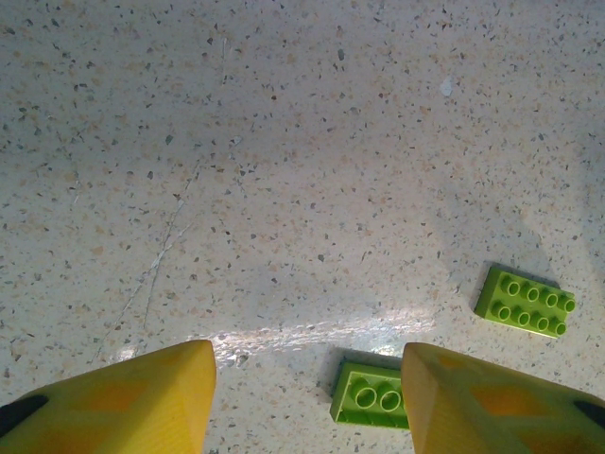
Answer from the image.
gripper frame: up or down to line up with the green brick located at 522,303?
Go down.
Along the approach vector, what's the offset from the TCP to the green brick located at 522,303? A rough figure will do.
12 centimetres or so.
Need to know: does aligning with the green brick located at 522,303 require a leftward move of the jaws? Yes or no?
No.
